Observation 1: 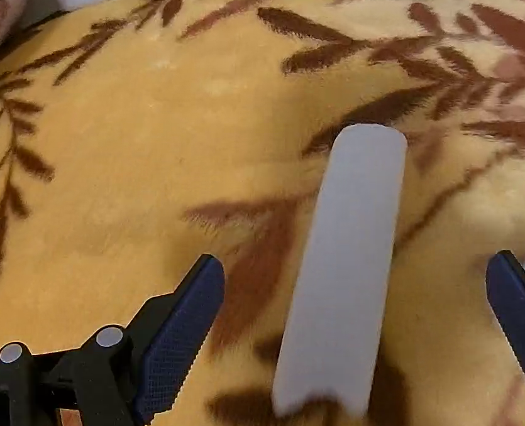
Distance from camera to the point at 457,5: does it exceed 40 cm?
No.
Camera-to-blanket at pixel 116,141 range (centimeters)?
21.8
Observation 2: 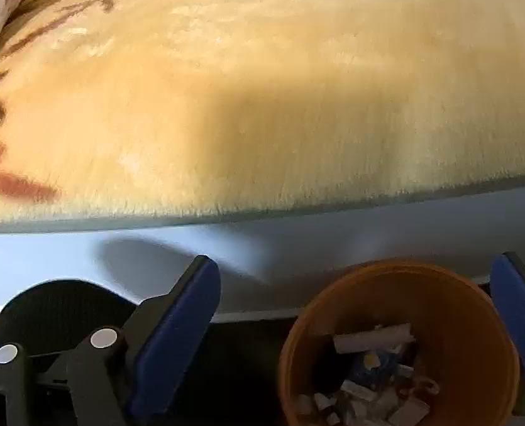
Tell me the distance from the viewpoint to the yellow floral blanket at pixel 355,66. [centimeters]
18.4
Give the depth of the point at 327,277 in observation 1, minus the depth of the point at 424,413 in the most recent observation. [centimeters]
-37.0
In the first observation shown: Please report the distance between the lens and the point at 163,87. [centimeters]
23.2
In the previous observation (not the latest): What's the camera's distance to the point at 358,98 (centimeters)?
19.7
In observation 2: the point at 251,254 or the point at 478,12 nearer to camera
point at 478,12
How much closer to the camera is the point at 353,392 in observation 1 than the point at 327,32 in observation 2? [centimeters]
9.0
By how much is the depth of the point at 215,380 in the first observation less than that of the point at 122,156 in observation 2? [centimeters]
5.1
